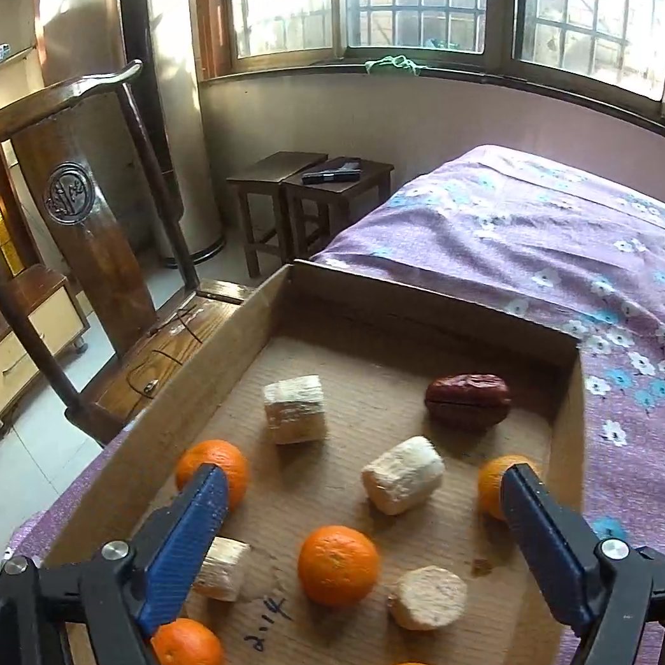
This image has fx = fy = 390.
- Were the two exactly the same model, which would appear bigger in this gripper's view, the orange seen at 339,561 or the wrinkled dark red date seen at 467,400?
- the orange
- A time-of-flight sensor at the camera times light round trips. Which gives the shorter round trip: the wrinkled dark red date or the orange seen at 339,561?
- the orange
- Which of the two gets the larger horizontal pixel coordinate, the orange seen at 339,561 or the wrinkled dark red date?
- the wrinkled dark red date
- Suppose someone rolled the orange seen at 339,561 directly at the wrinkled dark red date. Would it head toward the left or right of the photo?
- right
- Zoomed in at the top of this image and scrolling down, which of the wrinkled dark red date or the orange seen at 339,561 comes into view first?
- the wrinkled dark red date
